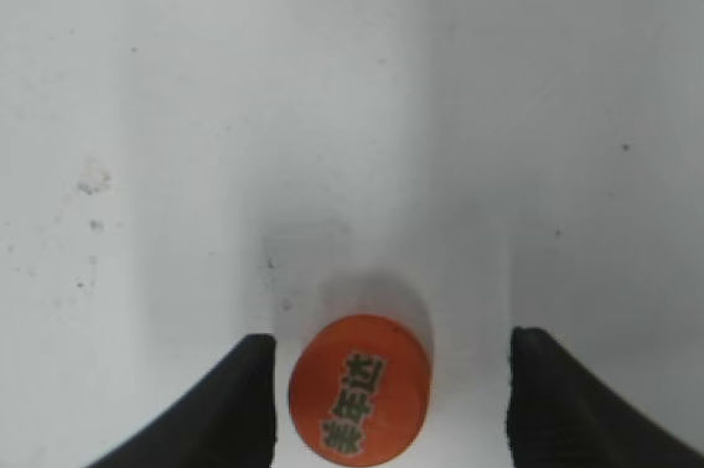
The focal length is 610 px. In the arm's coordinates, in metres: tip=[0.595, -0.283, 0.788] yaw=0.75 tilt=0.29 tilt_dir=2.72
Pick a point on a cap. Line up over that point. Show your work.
Cap: at (360, 405)
Going straight down, the gripper lands at: (393, 379)
Error right in the image ≈ -0.006 m
Error up in the image ≈ -0.004 m
Image right, in the arm's axes = (cos(yaw), sin(yaw)) = (cos(0.75), sin(0.75)) = (0.732, 0.682)
Image up, in the arm's axes = (-sin(yaw), cos(yaw)) = (-0.682, 0.732)
Move = error right × image right + error up × image up = -0.006 × (0.732, 0.682) + (-0.004) × (-0.682, 0.732) = (-0.002, -0.007) m
New position = tip + move = (0.595, -0.283) + (-0.002, -0.007) = (0.593, -0.290) m
Distance to move = √((-0.002)² + (-0.007)²) = 0.007 m
Lined up already (within 0.02 m)? 0.007 < 0.02, so yes
